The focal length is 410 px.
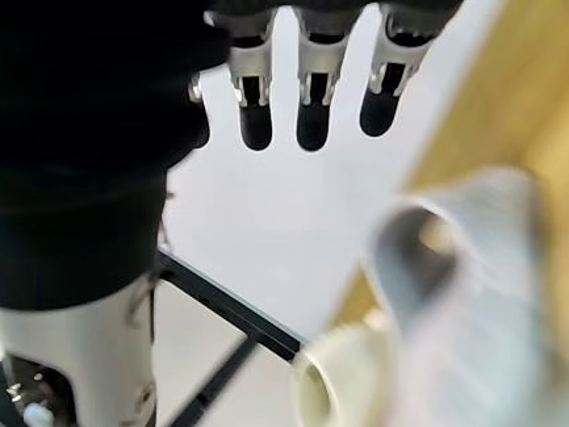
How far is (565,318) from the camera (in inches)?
6.78

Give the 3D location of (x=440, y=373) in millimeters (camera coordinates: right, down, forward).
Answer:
(65, 68, 182)

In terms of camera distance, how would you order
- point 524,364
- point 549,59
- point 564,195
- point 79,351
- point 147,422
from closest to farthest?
point 79,351, point 147,422, point 524,364, point 564,195, point 549,59

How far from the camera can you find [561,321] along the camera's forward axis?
17.3 cm

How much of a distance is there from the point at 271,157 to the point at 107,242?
413 millimetres

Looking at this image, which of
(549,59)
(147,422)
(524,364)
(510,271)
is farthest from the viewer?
(549,59)

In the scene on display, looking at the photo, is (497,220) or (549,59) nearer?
(497,220)

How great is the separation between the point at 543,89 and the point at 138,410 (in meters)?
0.330

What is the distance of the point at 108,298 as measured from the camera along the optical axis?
6.1 cm

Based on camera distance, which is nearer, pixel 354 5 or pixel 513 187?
pixel 354 5

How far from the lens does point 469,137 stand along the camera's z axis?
33.5 cm

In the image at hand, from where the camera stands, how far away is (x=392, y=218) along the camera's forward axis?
270mm

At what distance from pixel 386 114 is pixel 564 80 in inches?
7.94

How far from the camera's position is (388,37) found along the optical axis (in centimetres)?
11.4

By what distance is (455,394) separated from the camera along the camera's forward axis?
0.556 feet

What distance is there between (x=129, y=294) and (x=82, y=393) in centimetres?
2.0

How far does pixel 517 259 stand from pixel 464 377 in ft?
0.206

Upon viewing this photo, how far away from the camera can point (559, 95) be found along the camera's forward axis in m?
0.304

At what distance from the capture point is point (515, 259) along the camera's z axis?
19.9 cm

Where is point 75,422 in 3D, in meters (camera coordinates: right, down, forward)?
(-0.038, 0.038, 0.071)

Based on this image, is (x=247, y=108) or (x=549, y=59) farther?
(x=549, y=59)

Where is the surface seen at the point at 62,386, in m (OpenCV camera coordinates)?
(-0.037, 0.029, 0.065)

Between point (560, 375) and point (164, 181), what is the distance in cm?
15.4
